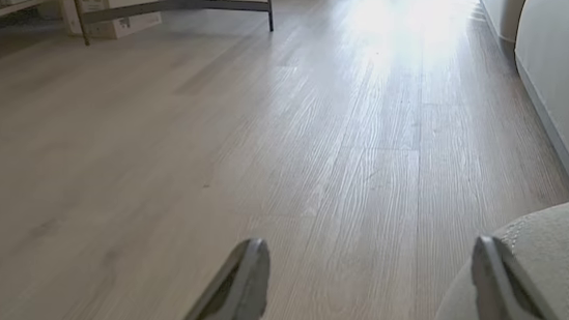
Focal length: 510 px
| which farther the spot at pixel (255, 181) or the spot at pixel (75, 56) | spot at pixel (75, 56) |
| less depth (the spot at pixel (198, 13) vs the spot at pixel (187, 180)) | spot at pixel (187, 180) |
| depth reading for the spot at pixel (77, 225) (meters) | 1.01 |
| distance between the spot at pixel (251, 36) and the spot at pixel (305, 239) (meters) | 1.55 |
